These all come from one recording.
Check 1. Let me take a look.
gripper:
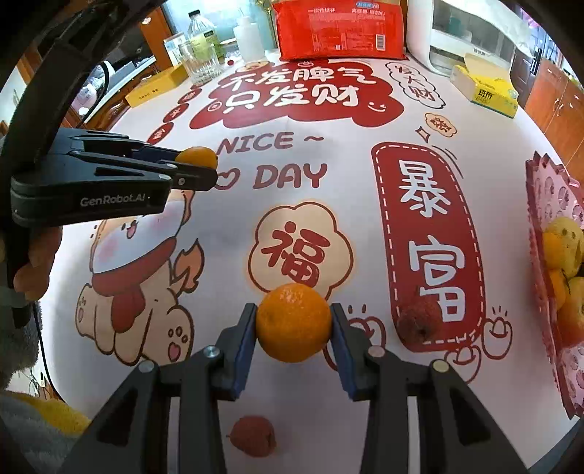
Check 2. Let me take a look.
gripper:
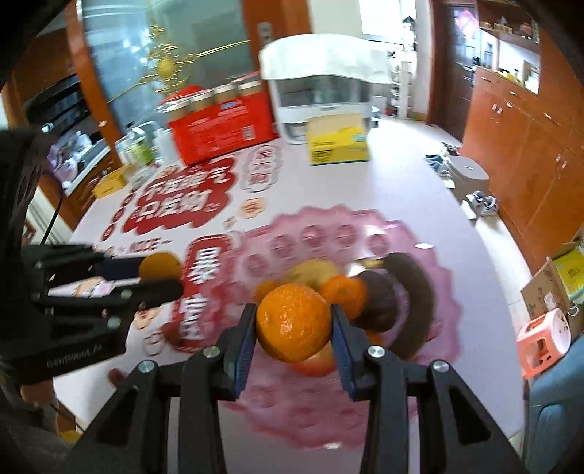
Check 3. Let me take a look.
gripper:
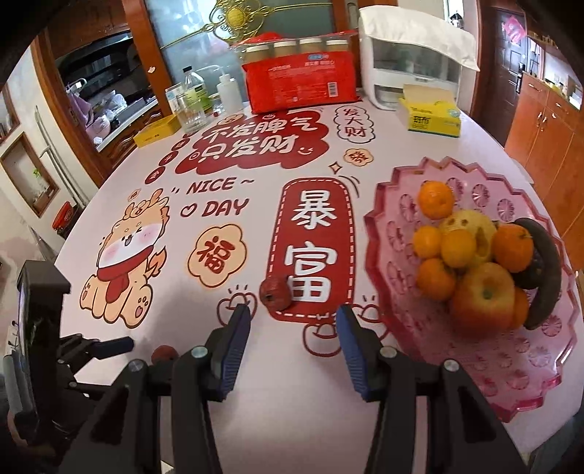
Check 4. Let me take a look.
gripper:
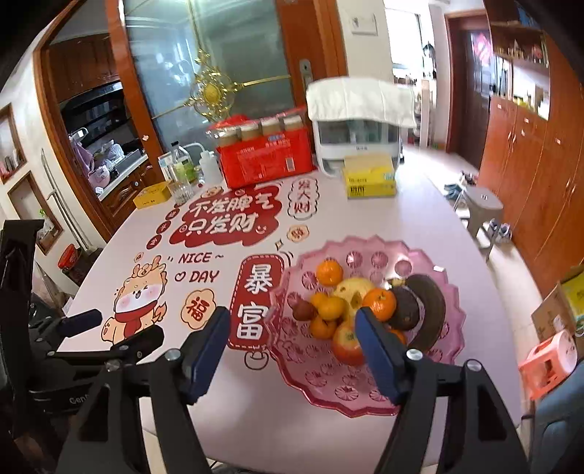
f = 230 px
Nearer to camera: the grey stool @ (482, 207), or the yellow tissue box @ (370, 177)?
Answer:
The yellow tissue box
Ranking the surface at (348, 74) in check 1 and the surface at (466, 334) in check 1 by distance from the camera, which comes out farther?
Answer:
The surface at (348, 74) in check 1
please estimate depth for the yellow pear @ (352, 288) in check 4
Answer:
Approx. 0.301 m
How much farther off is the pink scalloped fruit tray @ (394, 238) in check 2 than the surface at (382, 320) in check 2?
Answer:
Approx. 0.067 m
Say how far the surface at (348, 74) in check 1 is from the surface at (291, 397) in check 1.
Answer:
Approx. 0.456 m
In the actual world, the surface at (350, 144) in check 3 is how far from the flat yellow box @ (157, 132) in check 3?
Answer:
Approx. 0.616 m
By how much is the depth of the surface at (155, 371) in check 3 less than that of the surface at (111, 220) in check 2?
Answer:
0.429 m
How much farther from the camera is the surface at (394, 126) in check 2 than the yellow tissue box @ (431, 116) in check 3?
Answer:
1.864 m
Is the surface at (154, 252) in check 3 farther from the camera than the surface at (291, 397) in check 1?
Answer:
Yes
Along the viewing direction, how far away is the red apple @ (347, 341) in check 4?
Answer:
Approx. 0.257 m
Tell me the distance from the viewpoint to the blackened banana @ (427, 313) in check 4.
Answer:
Approx. 0.252 m
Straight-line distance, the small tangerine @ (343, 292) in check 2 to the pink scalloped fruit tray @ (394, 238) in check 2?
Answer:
Approx. 0.117 m
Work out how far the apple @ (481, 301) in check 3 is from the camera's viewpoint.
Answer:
Approx. 0.126 m
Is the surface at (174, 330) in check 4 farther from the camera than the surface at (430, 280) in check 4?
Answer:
Yes
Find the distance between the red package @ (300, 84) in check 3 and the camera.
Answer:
Approx. 0.439 m
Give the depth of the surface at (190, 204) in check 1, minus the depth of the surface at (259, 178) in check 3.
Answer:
-0.127 m
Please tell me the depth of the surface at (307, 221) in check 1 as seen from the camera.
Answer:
Approx. 0.180 m
